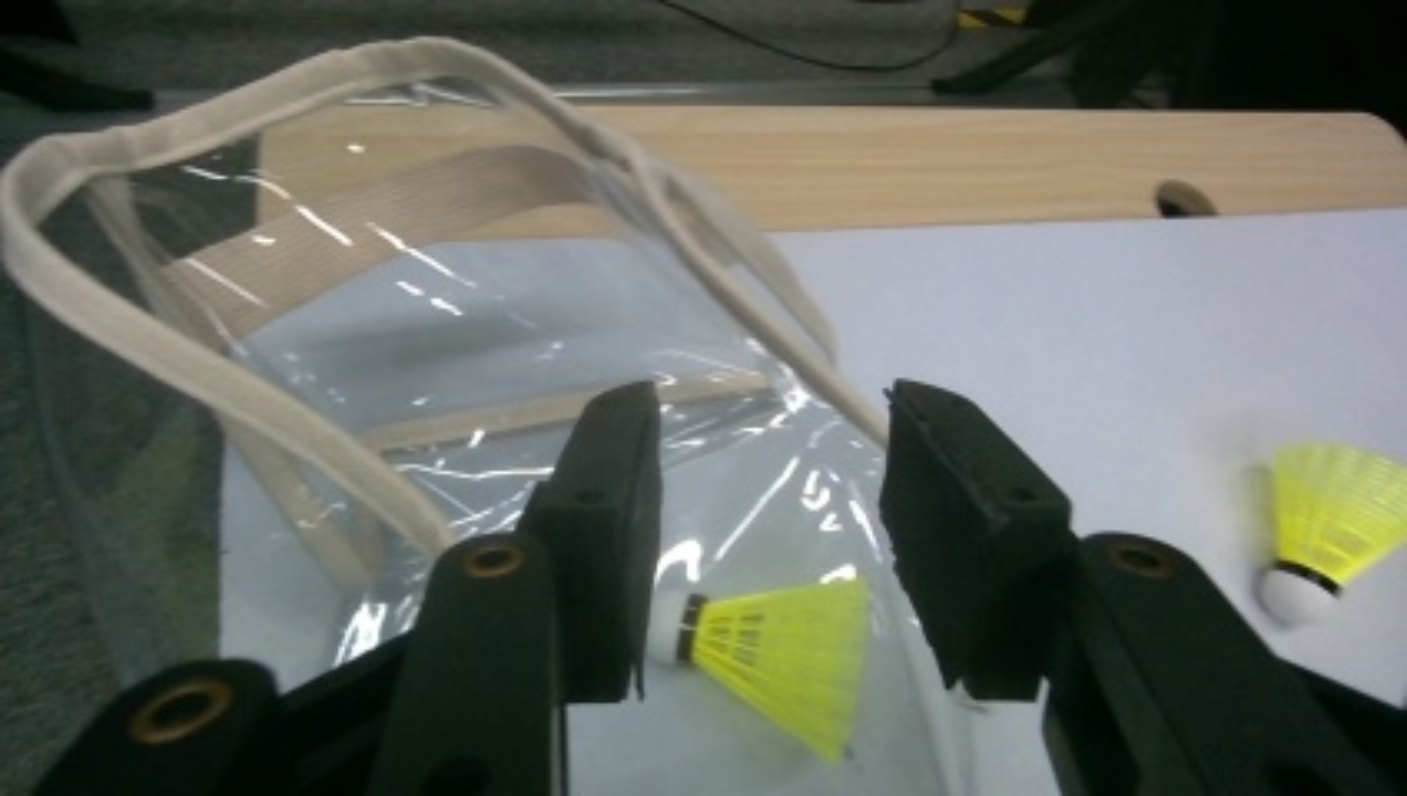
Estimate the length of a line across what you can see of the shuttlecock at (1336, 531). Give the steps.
True size ≈ 7.4 cm
Edges: (1329, 608), (1344, 446)
Apparent size = √((1344 - 1329)² + (608 - 446)²) = 163 px
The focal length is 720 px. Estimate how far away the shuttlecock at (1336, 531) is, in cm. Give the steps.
Distance from the camera = focal length × true size / apparent size = 720 × 7.4 / 163 = 32.7 cm
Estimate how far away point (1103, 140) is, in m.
0.484
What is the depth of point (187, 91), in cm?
112.5
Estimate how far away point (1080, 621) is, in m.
0.068
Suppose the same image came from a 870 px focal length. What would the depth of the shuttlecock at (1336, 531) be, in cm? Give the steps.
Distance from the camera = focal length × true size / apparent size = 870 × 7.4 / 163 = 39.5 cm
